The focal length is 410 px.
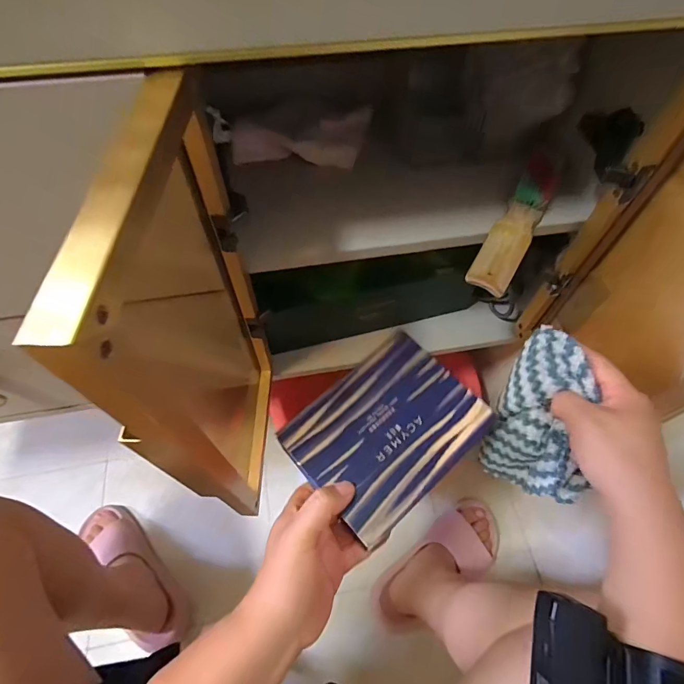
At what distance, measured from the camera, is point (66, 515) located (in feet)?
2.454

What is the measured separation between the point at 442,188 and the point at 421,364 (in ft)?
0.768

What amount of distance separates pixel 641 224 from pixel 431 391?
0.291 metres

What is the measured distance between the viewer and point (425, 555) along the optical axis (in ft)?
2.167

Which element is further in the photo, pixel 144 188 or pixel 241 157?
pixel 241 157

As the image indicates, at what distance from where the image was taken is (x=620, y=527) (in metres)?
0.264

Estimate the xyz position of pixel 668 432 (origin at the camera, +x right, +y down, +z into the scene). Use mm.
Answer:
(322, 90, 404)

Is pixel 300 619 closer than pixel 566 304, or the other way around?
pixel 300 619

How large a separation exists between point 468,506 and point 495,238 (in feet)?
1.758

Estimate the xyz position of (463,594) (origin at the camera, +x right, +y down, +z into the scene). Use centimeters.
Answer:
(13.6, 28.2, 45.9)

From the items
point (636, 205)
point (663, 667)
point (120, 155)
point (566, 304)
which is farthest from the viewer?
point (566, 304)

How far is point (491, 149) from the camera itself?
45.1 cm

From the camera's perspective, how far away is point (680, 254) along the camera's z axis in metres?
0.386

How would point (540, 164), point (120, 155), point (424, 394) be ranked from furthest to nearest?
point (540, 164)
point (424, 394)
point (120, 155)

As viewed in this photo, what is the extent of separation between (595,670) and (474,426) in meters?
0.161

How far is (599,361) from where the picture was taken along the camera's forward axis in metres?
0.322

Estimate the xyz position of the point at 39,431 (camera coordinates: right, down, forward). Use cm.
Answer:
(-60.3, 17.9, 81.9)

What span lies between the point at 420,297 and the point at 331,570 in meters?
0.360

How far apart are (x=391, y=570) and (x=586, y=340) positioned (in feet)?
1.595

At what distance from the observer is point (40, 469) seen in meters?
0.805

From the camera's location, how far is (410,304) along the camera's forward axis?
567 millimetres

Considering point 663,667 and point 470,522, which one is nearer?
point 663,667

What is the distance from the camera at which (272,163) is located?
45.5 centimetres
